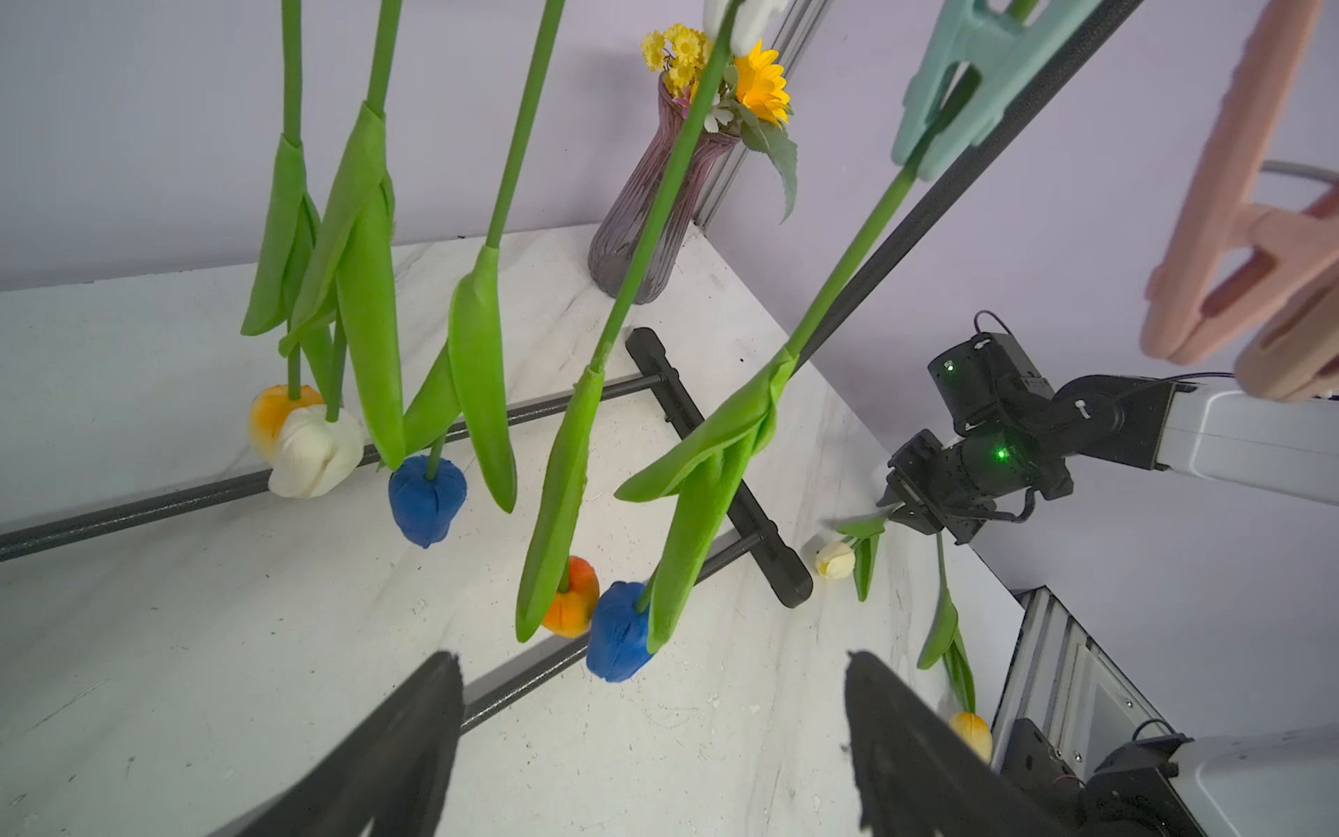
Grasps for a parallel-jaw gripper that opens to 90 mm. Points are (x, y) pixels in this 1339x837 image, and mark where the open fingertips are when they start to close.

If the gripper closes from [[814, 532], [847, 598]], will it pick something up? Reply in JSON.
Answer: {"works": true}

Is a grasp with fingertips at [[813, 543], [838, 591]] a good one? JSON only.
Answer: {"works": true}

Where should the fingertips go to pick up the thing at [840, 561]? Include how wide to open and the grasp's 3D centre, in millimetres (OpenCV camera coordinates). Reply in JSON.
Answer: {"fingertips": [[813, 541], [841, 592]], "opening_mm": 52, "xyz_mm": [173, 148, 484]}

